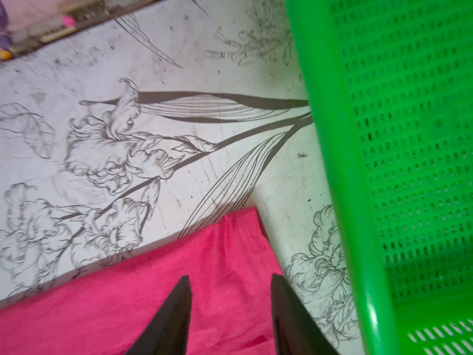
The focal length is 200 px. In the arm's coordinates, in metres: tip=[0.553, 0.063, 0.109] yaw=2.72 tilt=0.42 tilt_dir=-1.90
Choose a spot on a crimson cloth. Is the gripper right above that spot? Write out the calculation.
Crimson cloth: pixel (92, 316)
Where the gripper would land: (238, 228)
Error right in the picture ≈ -0.146 m
Error up in the picture ≈ -0.088 m
Picture right, in the arm's axes = (cos(yaw), sin(yaw)) = (cos(2.72), sin(2.72)) = (-0.912, 0.409)
Picture up, in the arm's axes = (-sin(yaw), cos(yaw)) = (-0.409, -0.912)
Move = error right × picture right + error up × picture up = -0.146 × (-0.912, 0.409) + (-0.088) × (-0.409, -0.912) = (0.169, 0.021) m
Target = tip + move = (0.553, 0.063) + (0.169, 0.021) = (0.722, 0.084) m
Distance to move = √(0.169² + 0.021²) = 0.170 m
Lined up (within 0.02 m)? 0.170 ≥ 0.02, so no
